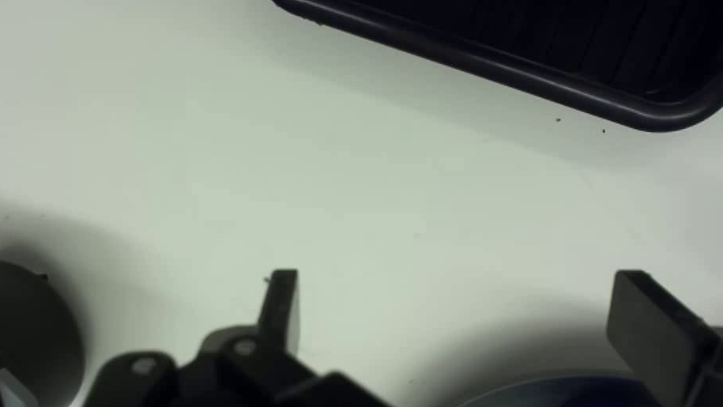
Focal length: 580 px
In this image, the depth of the point at column 33, row 299 is roughly 32.7 centimeters.
Relative to the camera, the point at column 652, row 107 sits at a depth of 28.0 centimeters.
The estimated depth of the point at column 290, row 147 from the camera is 32.5 centimeters.
